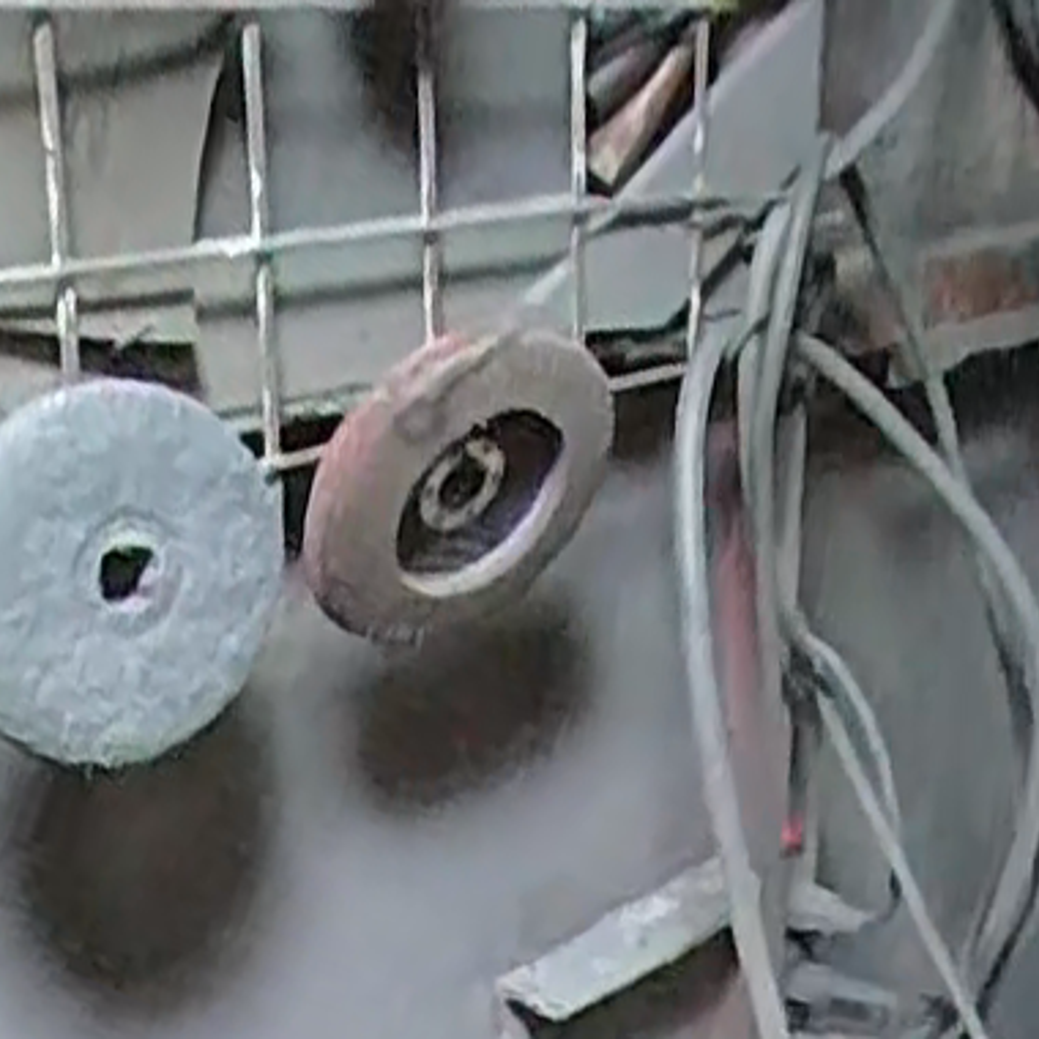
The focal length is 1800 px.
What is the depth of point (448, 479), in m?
0.495
